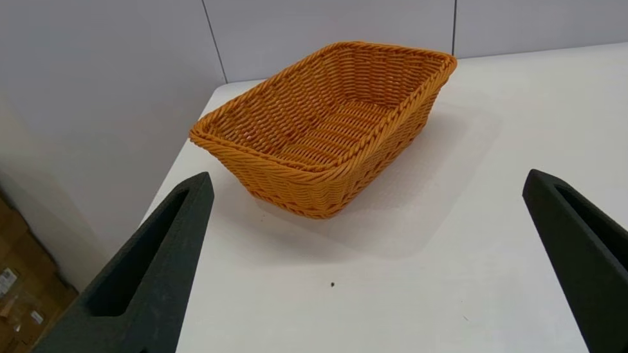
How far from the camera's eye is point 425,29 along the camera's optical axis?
677 mm

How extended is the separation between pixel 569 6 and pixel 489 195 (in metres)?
0.423

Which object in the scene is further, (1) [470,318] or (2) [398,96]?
(2) [398,96]

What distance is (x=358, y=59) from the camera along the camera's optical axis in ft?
1.931

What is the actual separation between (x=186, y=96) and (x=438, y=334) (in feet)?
2.041

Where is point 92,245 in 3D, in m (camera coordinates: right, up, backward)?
(-0.531, -0.168, -1.028)

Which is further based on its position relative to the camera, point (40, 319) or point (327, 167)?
point (40, 319)

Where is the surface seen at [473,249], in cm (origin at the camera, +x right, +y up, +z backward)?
(14.9, -6.8, -37.1)

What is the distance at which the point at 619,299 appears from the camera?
0.075 meters

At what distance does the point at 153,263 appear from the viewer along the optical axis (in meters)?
0.086

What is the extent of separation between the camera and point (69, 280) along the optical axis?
1.128 metres

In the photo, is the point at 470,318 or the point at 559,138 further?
the point at 559,138

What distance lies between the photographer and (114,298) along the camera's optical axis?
8.3 cm

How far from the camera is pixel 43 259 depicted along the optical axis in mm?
1043

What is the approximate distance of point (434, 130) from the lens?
0.539 m

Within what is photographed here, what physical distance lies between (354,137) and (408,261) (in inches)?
8.26

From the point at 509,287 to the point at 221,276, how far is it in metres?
0.258

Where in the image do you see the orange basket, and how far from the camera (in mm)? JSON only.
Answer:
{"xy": [324, 125], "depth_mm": 574}
